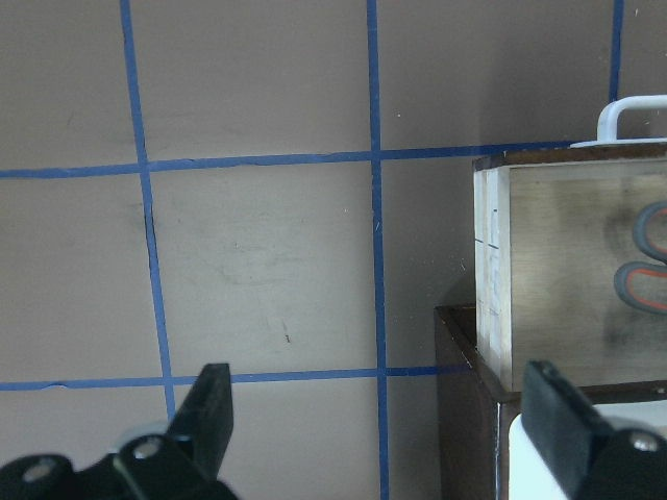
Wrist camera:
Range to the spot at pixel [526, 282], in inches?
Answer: 15.4
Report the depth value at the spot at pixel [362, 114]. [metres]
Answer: 0.485
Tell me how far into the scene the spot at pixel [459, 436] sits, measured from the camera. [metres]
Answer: 0.438
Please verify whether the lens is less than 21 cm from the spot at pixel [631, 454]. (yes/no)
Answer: yes
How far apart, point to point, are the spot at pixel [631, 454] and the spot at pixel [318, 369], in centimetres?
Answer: 45.7
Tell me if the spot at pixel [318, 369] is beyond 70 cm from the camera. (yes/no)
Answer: no
